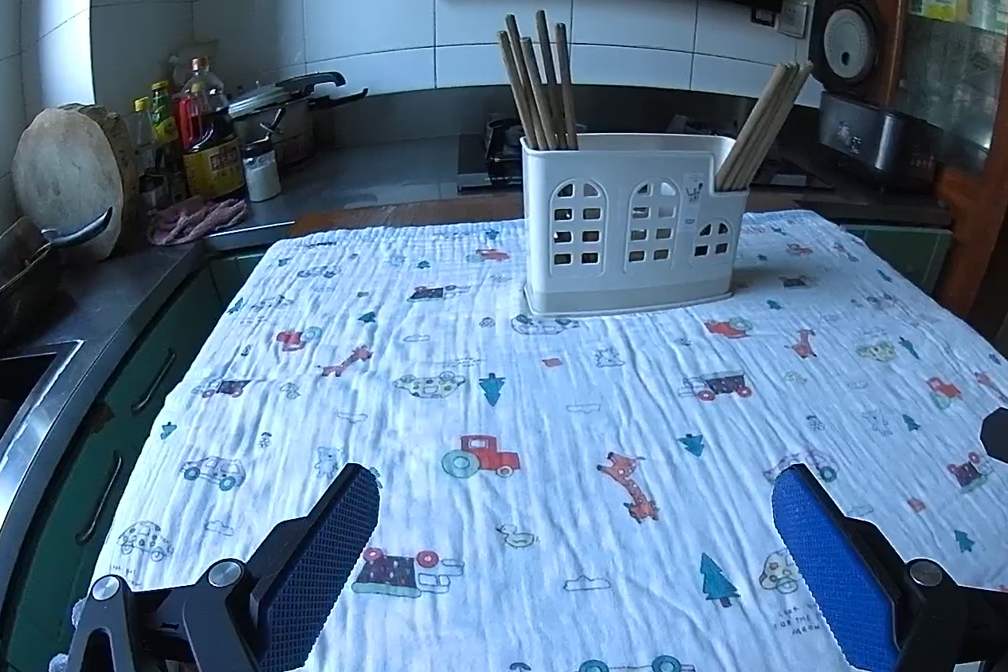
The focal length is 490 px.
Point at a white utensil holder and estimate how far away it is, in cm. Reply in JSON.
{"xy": [630, 226], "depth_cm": 38.5}
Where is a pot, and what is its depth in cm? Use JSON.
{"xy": [253, 112], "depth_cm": 77.2}
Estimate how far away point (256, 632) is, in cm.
5.4
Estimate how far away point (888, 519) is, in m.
0.239
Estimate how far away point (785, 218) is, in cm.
65.6
